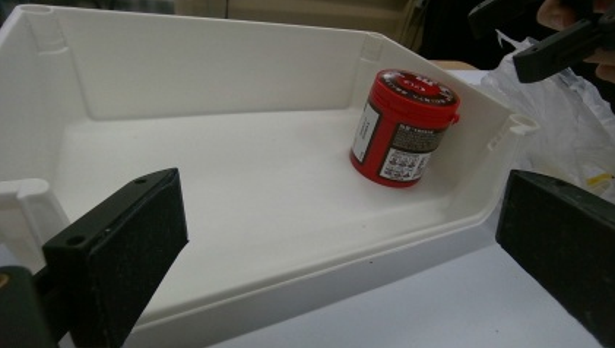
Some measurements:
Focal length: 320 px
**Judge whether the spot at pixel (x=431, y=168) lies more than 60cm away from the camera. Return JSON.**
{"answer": false}

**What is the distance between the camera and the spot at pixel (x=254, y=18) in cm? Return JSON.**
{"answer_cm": 147.5}

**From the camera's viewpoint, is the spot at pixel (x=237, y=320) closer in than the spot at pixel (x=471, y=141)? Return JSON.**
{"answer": true}

